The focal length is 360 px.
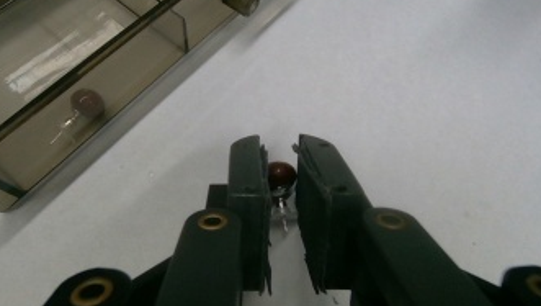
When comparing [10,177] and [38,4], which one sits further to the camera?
[38,4]

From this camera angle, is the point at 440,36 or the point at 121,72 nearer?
the point at 121,72

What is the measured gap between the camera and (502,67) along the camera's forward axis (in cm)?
14.5

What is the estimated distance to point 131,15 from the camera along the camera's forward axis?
0.434 feet

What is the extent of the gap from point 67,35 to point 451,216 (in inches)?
5.81

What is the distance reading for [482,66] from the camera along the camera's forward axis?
144mm

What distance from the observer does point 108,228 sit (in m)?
0.102

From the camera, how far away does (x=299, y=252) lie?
0.106 meters

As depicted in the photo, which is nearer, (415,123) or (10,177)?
(10,177)

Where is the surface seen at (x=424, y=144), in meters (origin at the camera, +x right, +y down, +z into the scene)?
(0.053, -0.003, 0.126)

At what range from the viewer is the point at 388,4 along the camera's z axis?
152 mm

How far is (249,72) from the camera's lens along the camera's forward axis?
13.0 centimetres

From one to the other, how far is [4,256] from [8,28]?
0.084 metres

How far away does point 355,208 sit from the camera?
0.066m

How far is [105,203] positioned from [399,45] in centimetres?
12.3

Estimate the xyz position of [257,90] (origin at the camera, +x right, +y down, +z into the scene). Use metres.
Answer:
(-0.005, -0.022, 0.127)

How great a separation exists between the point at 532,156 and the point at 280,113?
0.290ft
